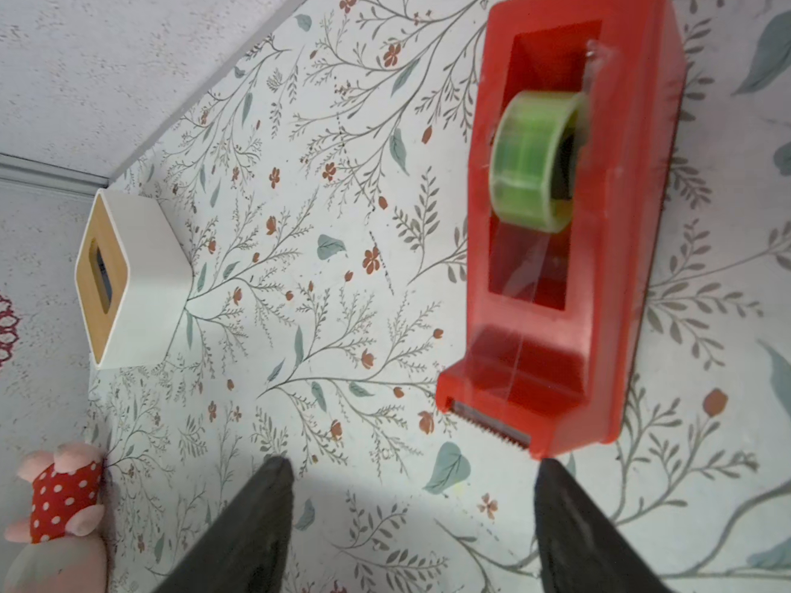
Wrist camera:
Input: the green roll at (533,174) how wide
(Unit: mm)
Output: It's about 26 mm across.
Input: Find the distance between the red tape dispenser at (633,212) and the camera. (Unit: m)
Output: 0.135 m from the camera.
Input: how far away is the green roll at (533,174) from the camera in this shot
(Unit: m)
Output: The camera is 0.125 m from the green roll at (533,174).
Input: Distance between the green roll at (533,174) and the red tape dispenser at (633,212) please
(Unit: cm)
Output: 3.9 cm or so.
